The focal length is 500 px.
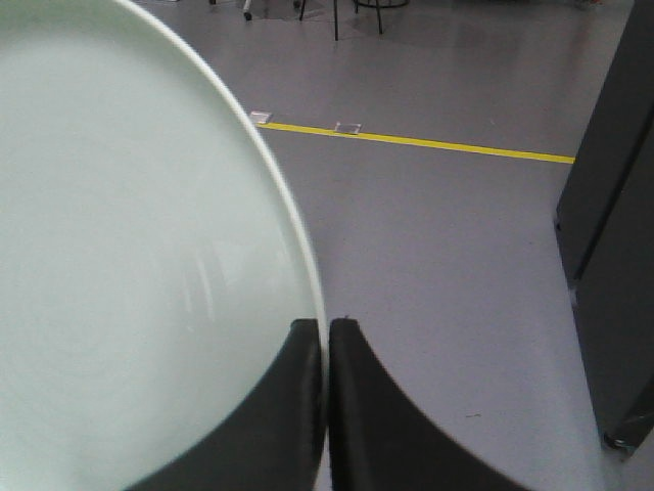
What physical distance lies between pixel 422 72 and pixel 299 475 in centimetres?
312.0

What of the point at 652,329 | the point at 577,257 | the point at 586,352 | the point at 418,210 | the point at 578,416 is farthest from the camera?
the point at 418,210

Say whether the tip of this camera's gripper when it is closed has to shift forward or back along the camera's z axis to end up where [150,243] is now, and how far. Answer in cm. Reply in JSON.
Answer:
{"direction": "forward", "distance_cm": 2.6}

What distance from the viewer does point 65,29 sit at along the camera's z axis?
0.14 metres

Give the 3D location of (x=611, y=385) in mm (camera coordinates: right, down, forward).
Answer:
(648, 355, 1157)

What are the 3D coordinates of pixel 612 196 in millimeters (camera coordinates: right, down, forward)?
(740, -83, 1316)

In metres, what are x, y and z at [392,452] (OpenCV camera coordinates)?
(0.009, 0.029, 0.067)

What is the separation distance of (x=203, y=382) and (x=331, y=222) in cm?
169.4

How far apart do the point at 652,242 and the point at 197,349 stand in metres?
1.16

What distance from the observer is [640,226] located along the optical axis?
112.3cm

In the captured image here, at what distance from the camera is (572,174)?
1674 millimetres

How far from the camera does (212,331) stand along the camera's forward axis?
143 millimetres

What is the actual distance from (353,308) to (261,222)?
1.39 meters

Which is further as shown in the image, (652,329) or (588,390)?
(588,390)

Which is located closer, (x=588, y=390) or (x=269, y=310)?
(x=269, y=310)

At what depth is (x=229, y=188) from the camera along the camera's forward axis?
0.14m

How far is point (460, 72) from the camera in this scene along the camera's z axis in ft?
9.73

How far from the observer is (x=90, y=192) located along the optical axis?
0.15 metres

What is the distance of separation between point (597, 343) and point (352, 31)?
9.485ft

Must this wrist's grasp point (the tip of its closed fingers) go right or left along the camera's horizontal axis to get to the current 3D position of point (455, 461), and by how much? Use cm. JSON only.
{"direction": "right", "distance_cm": 1.7}

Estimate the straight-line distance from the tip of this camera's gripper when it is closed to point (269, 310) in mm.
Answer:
24

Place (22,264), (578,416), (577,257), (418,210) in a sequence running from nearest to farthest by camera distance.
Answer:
(22,264) < (578,416) < (577,257) < (418,210)

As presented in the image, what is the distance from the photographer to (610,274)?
1253 mm

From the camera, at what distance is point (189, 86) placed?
13.2 cm

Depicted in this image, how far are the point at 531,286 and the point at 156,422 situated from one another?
1592 millimetres

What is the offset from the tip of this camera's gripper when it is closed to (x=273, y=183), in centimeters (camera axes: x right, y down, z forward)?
(-1.3, -4.1, 0.6)
